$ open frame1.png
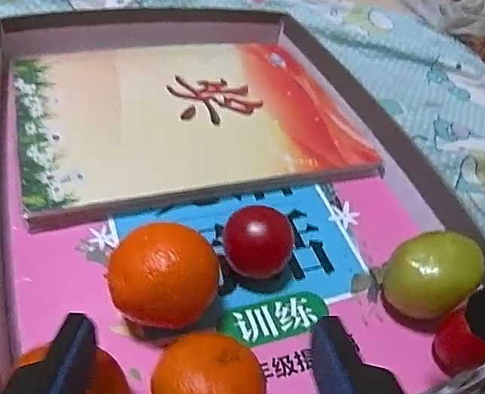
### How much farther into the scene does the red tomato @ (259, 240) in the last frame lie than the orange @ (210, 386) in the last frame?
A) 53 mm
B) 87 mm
A)

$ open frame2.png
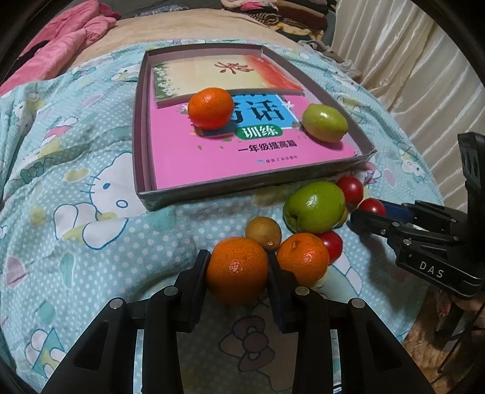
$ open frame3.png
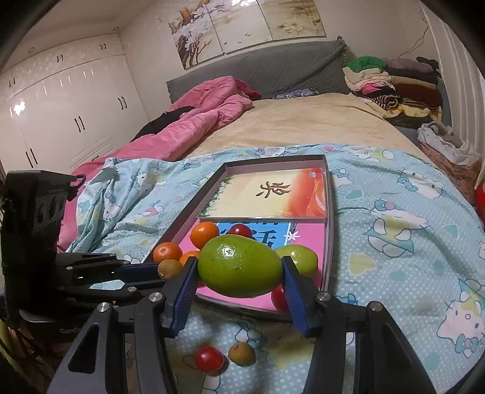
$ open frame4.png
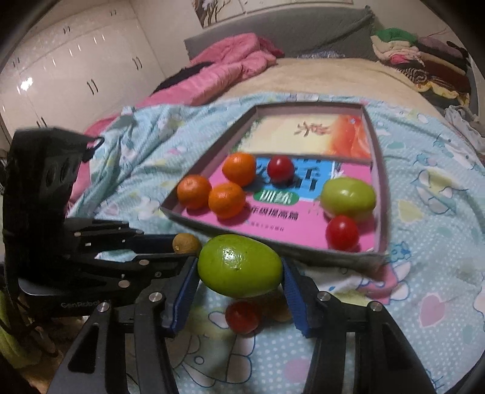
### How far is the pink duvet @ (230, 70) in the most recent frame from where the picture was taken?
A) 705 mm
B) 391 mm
A)

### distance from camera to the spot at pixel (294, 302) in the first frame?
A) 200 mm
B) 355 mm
A)

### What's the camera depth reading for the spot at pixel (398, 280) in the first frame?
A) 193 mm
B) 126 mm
A)

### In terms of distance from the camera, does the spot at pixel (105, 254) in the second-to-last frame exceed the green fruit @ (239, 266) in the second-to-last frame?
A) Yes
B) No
A)

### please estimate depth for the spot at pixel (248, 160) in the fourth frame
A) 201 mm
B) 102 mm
A)

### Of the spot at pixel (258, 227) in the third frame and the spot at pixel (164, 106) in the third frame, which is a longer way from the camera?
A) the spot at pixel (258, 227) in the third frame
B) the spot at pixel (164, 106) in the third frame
B)

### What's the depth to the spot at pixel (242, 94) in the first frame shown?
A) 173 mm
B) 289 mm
B)

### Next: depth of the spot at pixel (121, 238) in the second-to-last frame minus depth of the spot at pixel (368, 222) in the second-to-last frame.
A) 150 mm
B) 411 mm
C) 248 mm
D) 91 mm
A)

